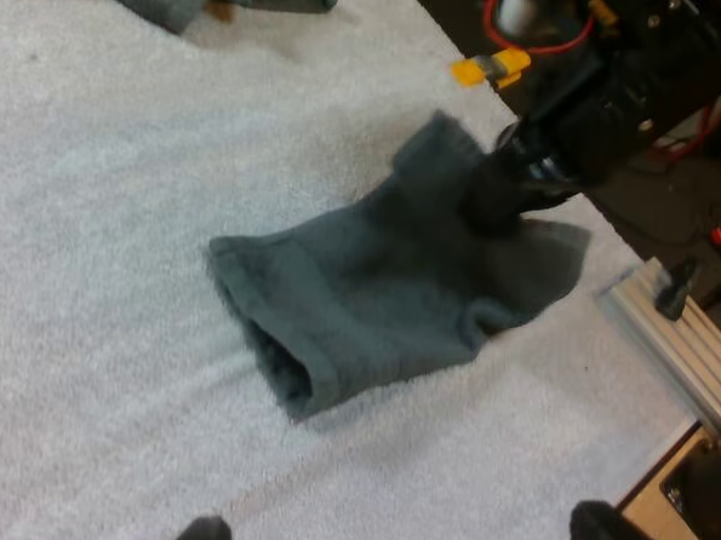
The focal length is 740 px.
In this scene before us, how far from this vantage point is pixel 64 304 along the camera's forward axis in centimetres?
39.9

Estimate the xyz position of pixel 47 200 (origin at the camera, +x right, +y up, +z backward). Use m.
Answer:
(-0.176, 0.039, -0.421)

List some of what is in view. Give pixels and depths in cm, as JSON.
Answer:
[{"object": "towel", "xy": [381, 282], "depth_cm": 50.3}]

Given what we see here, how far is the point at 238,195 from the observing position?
0.480 meters

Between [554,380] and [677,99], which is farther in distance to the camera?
[554,380]

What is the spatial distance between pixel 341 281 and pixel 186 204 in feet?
0.363

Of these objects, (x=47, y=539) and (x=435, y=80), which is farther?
(x=435, y=80)

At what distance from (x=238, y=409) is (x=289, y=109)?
0.754ft

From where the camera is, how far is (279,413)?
16.78 inches

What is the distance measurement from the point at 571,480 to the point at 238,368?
9.50 inches

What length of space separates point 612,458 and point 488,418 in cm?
10.4

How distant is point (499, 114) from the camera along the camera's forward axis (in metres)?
0.649

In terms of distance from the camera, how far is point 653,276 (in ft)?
2.071

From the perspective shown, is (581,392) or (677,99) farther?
(581,392)

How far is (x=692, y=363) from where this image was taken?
0.593 meters

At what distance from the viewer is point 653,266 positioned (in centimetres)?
63.9

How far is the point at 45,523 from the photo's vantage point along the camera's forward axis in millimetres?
346

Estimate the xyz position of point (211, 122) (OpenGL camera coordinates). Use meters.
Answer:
(-0.100, 0.098, -0.498)
